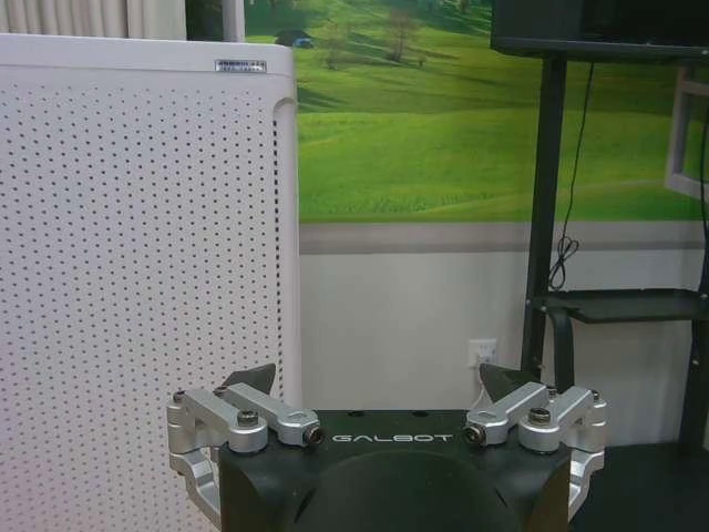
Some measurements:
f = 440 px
Question: camera to the point at (694, 225) longer than camera to the point at (44, 289)? Answer yes or no.
Answer: yes

Question: Based on this photo, what's the distance between the point at (442, 216) and the point at (540, 223), in inches? No need to be exact. Tell me briefly.
Answer: 10 inches or so.

Question: Where along the depth axis is the point at (685, 142), counting from the camera, in inches? No need to be exact. Answer in a sentence.
Answer: Its depth is about 48 inches.

Question: How long would a straight line from the point at (332, 132) to the point at (685, 142) be, in inches? No need to be exact. Tell me briefly.
Answer: approx 39 inches

